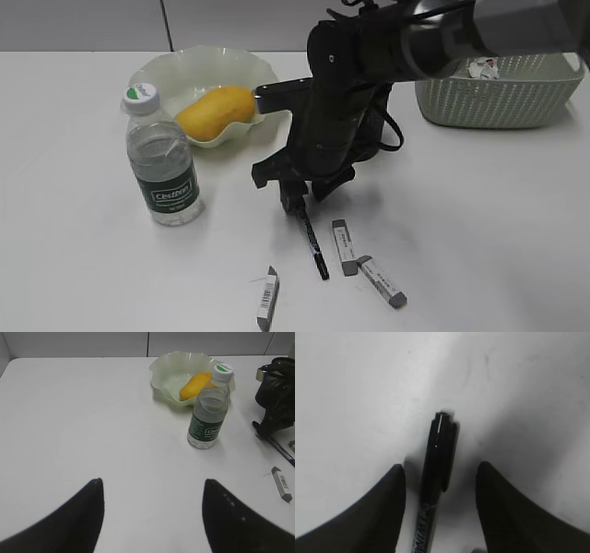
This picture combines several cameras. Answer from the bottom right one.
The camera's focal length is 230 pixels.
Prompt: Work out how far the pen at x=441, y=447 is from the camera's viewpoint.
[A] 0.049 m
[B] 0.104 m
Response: B

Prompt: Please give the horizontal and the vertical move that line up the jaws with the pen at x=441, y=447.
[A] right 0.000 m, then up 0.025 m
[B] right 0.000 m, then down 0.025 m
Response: A

